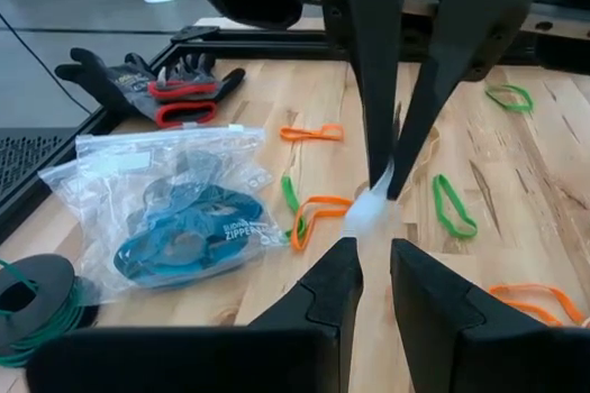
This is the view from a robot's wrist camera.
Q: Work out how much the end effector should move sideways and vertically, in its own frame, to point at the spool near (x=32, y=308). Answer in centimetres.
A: left by 21.3, down by 9.4
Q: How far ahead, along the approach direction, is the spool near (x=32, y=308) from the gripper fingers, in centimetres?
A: 9.7
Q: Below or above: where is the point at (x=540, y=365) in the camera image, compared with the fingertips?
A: below
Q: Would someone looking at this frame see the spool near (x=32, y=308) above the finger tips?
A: no
